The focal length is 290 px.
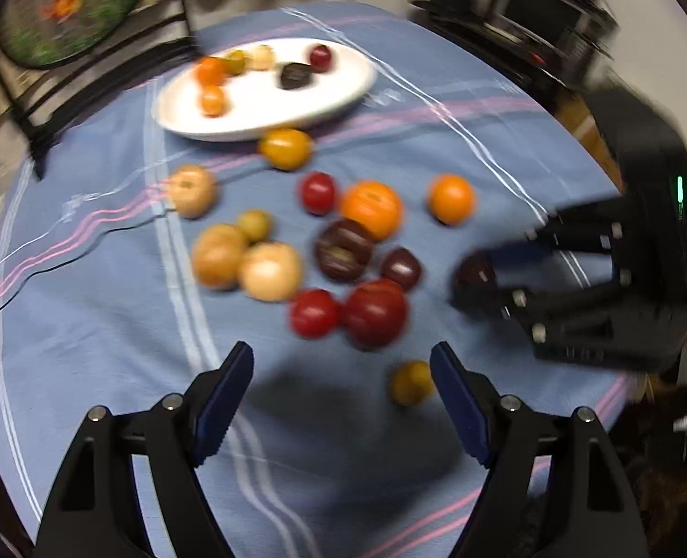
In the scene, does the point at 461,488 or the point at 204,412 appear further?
the point at 461,488

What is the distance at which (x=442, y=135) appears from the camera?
25.9 centimetres

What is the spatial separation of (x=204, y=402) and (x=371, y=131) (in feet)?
0.879

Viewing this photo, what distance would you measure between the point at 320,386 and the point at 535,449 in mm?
132

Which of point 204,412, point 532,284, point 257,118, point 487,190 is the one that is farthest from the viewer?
point 257,118

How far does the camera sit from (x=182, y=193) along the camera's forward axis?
195 mm

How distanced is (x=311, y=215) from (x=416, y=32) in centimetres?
47.9

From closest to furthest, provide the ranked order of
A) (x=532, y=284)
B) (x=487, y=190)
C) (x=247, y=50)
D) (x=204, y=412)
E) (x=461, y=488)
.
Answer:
(x=204, y=412), (x=461, y=488), (x=532, y=284), (x=487, y=190), (x=247, y=50)

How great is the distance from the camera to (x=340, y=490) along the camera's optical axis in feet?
0.453

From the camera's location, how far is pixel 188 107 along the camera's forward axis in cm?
26.4

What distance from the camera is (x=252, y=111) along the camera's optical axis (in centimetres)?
26.1

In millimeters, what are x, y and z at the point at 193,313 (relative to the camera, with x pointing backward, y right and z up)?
(-181, -105, -25)

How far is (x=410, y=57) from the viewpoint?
32.7 cm

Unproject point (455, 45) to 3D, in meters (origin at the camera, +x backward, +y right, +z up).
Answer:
(-0.386, 0.221, 0.450)

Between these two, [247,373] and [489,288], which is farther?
[489,288]

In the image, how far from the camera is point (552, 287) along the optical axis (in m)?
0.199

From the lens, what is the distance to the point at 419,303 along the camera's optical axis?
0.191 metres

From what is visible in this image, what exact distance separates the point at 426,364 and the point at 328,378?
0.196ft

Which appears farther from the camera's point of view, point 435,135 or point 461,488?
point 435,135

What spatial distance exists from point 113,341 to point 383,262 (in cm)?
21.1

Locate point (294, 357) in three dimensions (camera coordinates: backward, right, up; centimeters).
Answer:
(-17.3, -3.1, -4.9)

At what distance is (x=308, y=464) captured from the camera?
0.474ft

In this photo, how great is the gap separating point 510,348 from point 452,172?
0.163m
